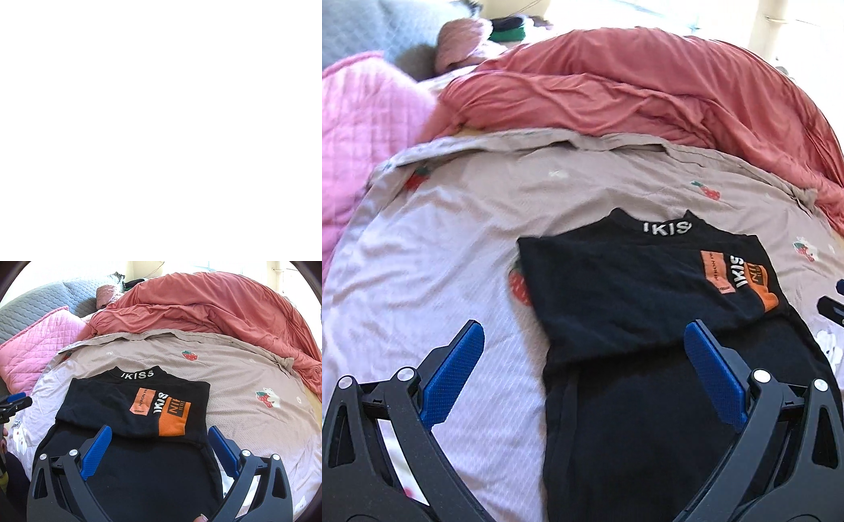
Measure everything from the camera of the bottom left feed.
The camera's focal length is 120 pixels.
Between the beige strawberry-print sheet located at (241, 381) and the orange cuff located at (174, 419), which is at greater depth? beige strawberry-print sheet
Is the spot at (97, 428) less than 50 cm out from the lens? Yes
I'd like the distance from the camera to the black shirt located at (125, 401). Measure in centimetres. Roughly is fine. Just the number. 26
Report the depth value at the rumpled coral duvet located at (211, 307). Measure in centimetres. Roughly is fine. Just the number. 44
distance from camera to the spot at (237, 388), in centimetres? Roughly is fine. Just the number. 30
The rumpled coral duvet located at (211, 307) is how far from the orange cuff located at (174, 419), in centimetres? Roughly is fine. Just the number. 54
